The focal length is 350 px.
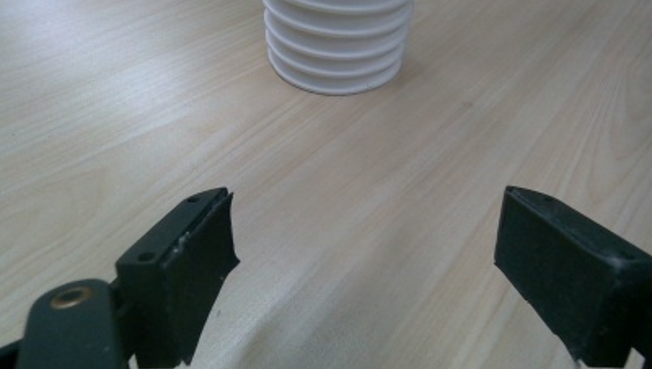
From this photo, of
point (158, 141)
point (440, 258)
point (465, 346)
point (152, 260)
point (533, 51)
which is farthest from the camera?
point (533, 51)

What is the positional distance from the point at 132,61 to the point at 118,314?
20.1 cm

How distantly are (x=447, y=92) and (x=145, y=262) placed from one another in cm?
19.6

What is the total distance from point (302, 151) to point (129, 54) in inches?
5.36

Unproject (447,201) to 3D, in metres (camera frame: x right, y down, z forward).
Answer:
(0.056, 0.008, 0.162)

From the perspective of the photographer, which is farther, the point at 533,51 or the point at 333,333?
the point at 533,51

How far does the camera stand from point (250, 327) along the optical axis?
12.4cm

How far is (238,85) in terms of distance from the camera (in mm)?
207

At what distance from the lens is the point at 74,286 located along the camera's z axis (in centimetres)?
6.4

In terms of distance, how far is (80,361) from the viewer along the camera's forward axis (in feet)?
0.16

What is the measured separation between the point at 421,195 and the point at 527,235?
0.08 metres

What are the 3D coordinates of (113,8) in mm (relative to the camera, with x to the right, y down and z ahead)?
(-155, -128, 256)

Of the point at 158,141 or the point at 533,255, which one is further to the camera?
the point at 158,141

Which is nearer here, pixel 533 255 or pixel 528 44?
pixel 533 255

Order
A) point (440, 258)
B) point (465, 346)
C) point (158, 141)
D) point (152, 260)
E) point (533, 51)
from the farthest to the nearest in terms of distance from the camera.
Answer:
1. point (533, 51)
2. point (158, 141)
3. point (440, 258)
4. point (465, 346)
5. point (152, 260)

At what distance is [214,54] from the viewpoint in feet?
0.74

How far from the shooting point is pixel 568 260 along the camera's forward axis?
67 mm

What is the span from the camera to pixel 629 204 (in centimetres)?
16.6

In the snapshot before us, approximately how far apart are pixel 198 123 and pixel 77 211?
0.07 metres

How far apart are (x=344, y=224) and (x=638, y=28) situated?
317 millimetres

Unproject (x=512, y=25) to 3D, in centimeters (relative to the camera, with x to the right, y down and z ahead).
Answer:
(14.7, -12.5, 27.4)

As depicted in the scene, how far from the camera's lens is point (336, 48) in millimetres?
183

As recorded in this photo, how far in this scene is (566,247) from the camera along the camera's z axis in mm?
67
